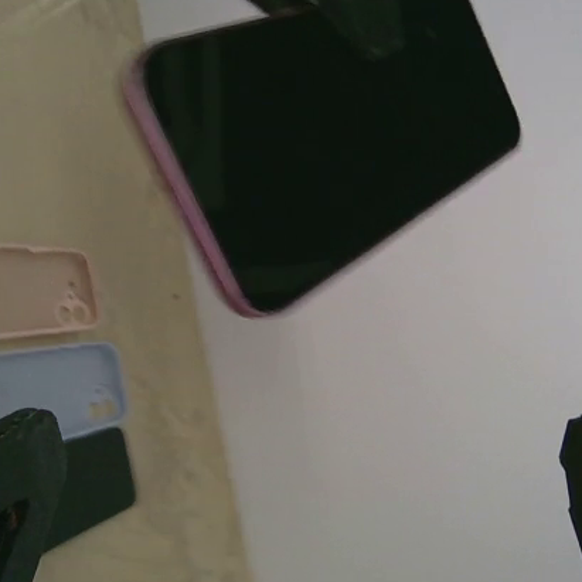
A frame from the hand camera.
Can you tell me which is farther away, the purple phone at (299, 149) or the dark phone at (98, 492)?

the dark phone

For a two-finger grasp, how wide is the purple phone at (299, 149) (cm)?

6.5 cm

What's the z-distance of the pink case at (135, 92) from the camera (cm)?

12.1 cm

